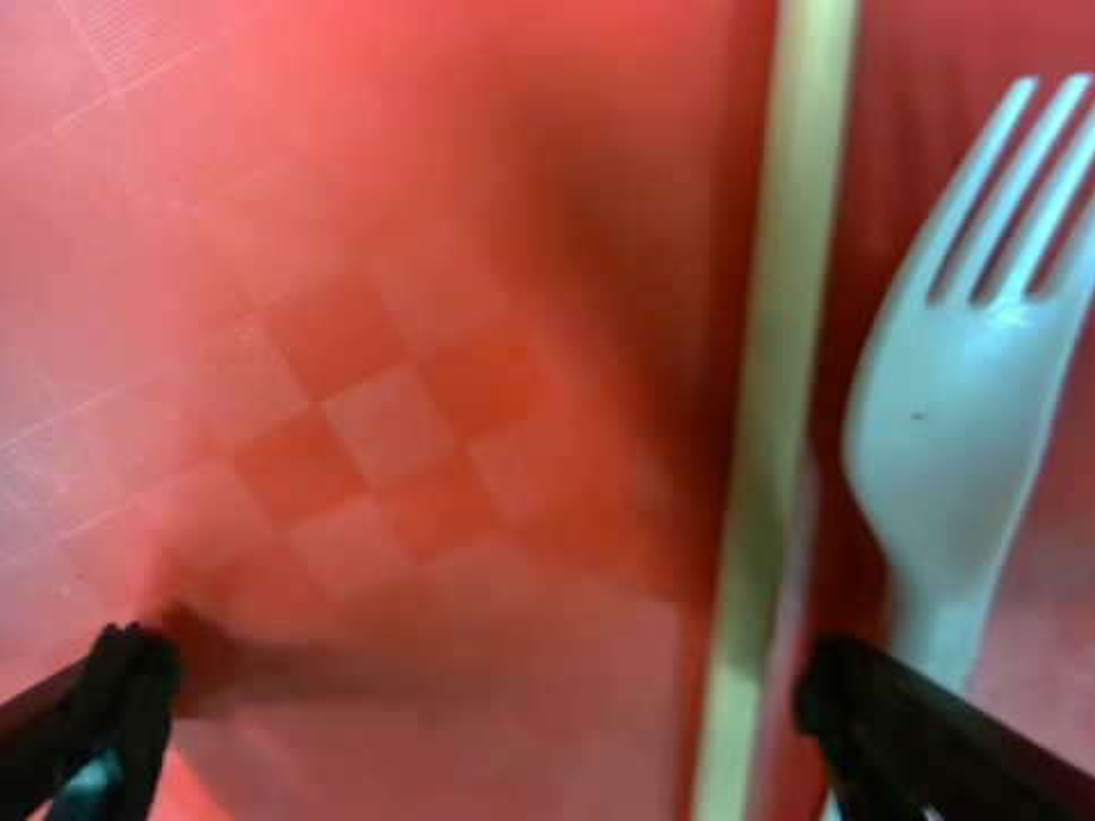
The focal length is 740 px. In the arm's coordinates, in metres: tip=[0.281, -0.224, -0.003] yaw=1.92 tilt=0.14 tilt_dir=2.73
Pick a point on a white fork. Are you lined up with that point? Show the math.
White fork: at (963, 361)
Going straight down, the gripper lands at: (483, 651)
Error right in the image ≈ 0.056 m
Error up in the image ≈ 0.041 m
Image right, in the arm's axes = (cos(yaw), sin(yaw)) = (cos(1.92), sin(1.92)) = (-0.342, 0.940)
Image up, in the arm's axes = (-sin(yaw), cos(yaw)) = (-0.940, -0.342)
Move = error right × image right + error up × image up = 0.056 × (-0.342, 0.940) + 0.041 × (-0.940, -0.342) = (-0.058, 0.039) m
Target = tip + move = (0.281, -0.224) + (-0.058, 0.039) = (0.223, -0.185) m
Length of the move = √((-0.058)² + 0.039²) = 0.070 m
Lined up (within 0.02 m)? 0.070 ≥ 0.02, so no
